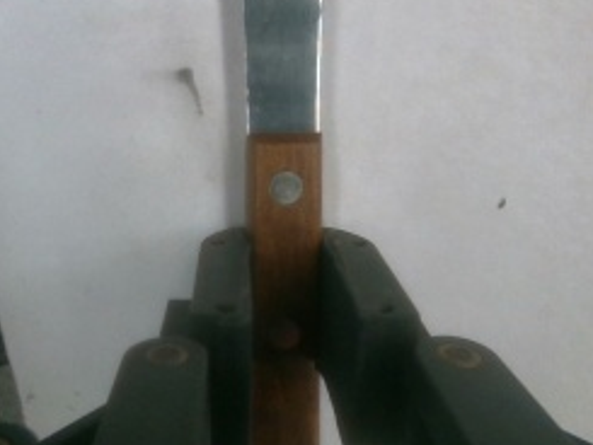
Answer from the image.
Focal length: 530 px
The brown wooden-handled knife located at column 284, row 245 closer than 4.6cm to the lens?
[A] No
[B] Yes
[A]
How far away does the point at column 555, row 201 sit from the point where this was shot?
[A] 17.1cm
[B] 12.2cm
[B]
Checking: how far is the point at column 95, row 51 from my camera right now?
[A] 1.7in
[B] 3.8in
[B]
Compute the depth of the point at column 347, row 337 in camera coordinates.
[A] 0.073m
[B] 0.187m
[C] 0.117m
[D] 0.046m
[A]
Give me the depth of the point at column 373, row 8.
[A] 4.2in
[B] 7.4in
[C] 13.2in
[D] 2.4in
[A]
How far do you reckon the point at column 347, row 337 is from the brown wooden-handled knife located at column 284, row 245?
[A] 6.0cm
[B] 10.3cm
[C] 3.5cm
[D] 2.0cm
[D]
